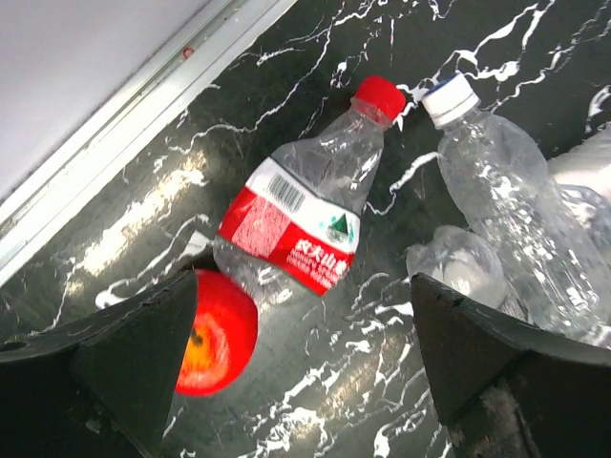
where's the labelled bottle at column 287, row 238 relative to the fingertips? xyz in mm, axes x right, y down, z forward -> -11, -16, 98
